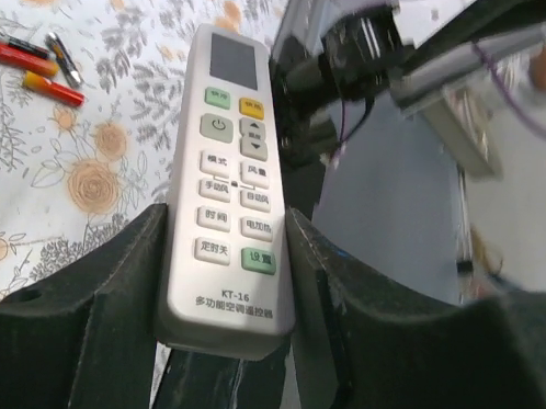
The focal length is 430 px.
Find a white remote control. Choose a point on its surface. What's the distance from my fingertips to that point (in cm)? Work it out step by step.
Where the fingertips would meet: at (225, 215), depth ~ 14.9 cm
White remote control: at (224, 300), depth ~ 11.0 cm
Forward = object depth - fingertip depth = 11.0 - 14.9 = -3.9 cm
Right of the fingertips ~ 0.0 cm
Down from the fingertips ~ 1.7 cm
Total distance = sqrt(forward**2 + right**2 + down**2) = sqrt((-3.9)**2 + 0.0**2 + 1.7**2) = 4.3 cm
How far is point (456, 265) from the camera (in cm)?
74.2
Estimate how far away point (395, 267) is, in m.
0.588
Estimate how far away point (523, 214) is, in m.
1.715
